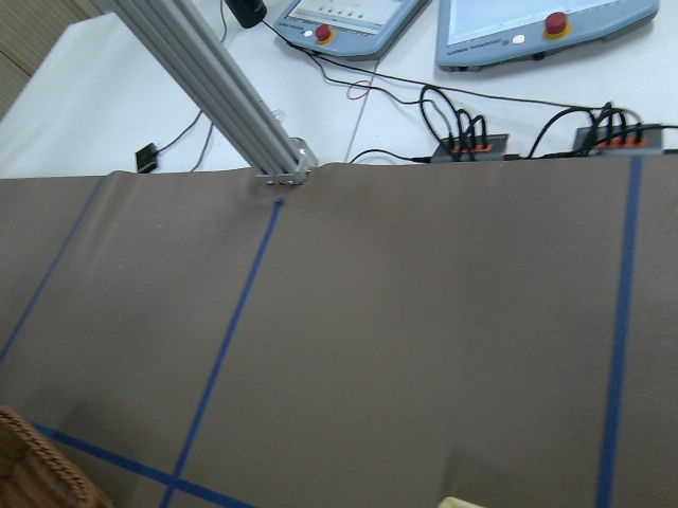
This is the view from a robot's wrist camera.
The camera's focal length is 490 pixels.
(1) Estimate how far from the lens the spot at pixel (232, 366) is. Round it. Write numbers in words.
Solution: fifty-four centimetres
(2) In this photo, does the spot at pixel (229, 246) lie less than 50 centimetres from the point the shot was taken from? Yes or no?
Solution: no
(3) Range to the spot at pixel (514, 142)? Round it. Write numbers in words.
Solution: sixty-one centimetres
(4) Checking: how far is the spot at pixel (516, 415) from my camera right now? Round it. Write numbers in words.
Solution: forty-one centimetres
